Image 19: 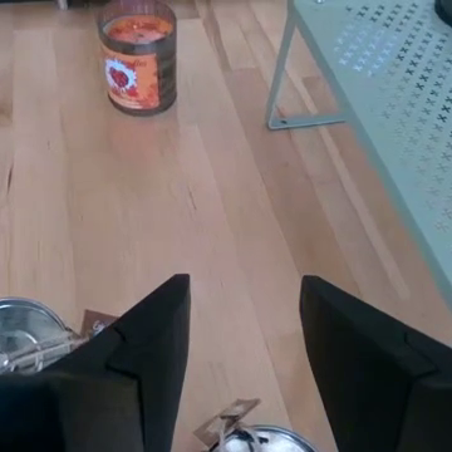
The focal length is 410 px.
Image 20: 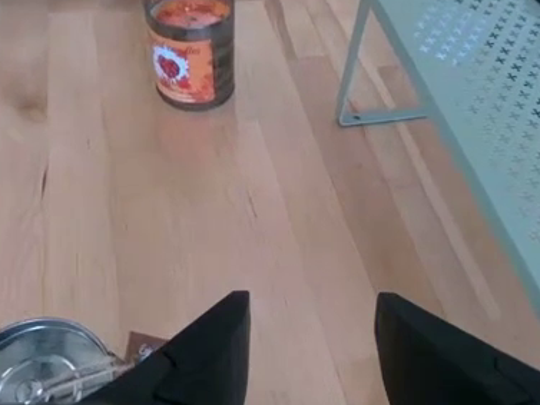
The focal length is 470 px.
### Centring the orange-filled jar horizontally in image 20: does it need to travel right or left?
right

